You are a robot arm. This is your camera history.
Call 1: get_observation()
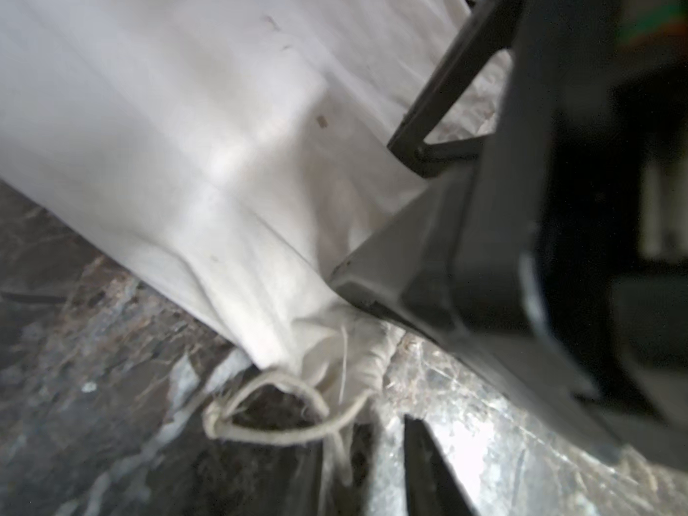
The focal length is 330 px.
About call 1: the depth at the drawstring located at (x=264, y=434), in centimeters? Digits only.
10.5
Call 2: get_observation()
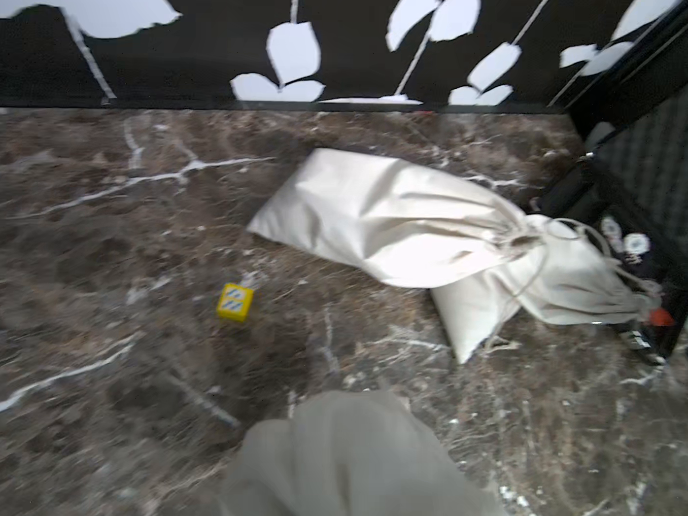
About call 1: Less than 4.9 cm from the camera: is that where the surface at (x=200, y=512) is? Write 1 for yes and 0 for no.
0
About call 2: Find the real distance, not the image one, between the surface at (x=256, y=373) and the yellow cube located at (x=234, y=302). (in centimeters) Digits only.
7.7
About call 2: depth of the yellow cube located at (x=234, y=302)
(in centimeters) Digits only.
36.1
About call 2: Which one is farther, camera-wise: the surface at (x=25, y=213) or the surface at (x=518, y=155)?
surface at (x=518, y=155)
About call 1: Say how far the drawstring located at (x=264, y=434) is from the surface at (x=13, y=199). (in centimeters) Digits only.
10.6
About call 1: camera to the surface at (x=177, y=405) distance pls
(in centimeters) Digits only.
10.4
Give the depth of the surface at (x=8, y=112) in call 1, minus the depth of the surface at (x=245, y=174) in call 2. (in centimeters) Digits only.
-34.2
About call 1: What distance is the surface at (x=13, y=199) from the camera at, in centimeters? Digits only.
11.1
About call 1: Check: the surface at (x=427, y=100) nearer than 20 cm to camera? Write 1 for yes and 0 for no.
1
